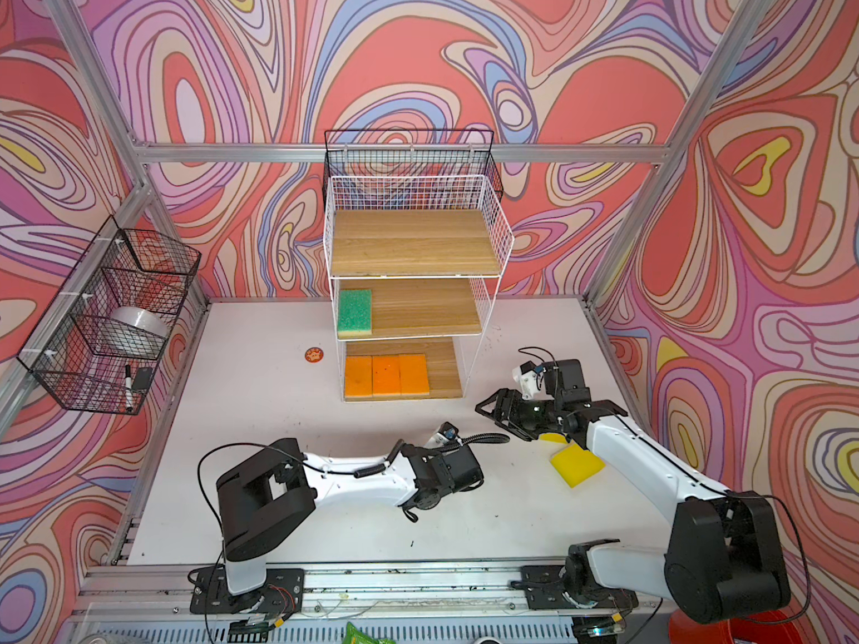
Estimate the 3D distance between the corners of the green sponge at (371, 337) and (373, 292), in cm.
11.6
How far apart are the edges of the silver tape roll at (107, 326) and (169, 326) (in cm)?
9.5
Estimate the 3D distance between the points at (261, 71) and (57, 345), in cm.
64.2
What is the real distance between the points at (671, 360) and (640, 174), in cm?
45.4
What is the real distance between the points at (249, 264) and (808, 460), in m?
1.247
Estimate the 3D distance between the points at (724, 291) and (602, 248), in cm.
40.7
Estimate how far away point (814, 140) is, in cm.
63.7
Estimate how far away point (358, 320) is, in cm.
82.5
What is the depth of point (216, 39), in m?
0.780
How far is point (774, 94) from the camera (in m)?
0.708
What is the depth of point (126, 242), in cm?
84.4
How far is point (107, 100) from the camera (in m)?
0.812
